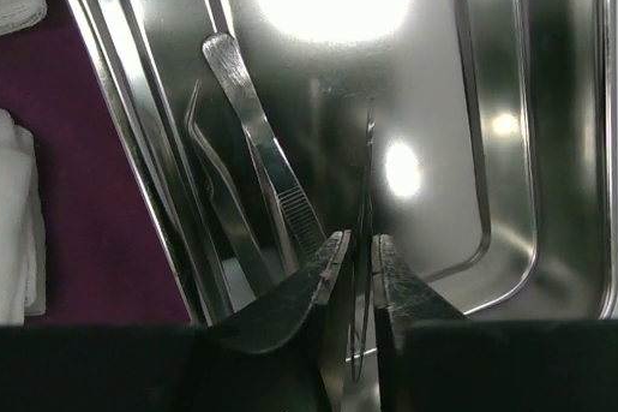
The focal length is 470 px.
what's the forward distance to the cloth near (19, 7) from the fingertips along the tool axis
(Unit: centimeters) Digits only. 4.1
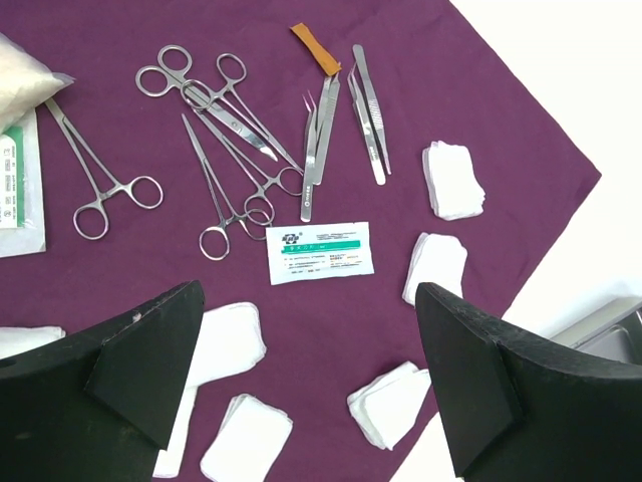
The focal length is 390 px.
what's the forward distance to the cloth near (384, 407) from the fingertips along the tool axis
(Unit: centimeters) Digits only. 2.1
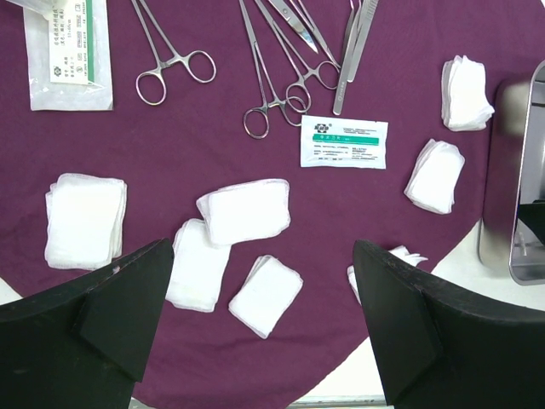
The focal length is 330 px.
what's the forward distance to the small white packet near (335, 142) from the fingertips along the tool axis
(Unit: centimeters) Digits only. 17.5
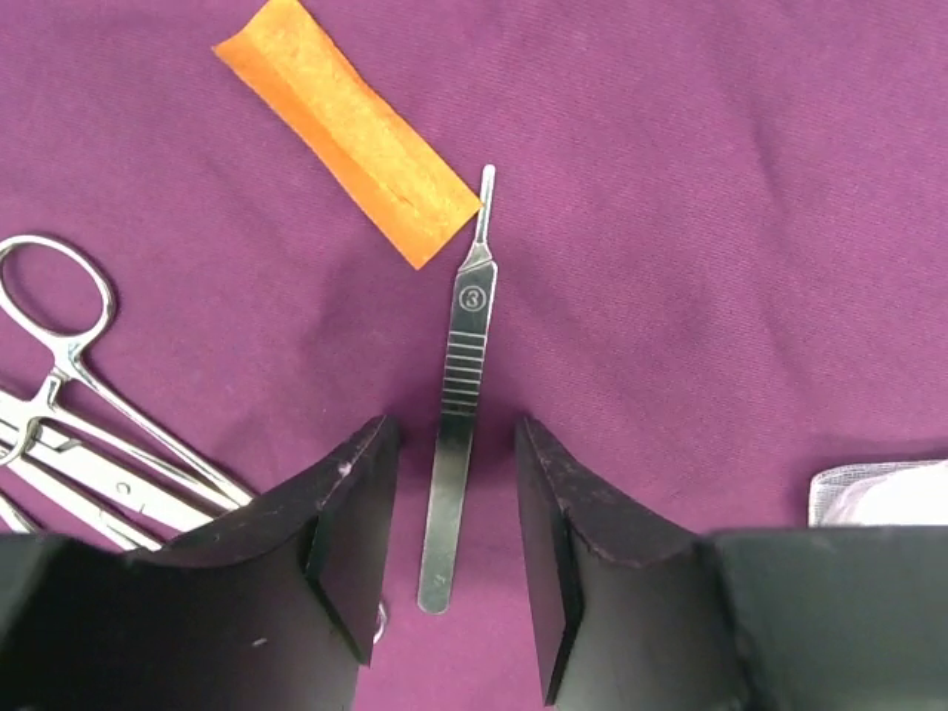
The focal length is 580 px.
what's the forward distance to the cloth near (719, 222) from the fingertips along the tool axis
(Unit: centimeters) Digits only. 2.3
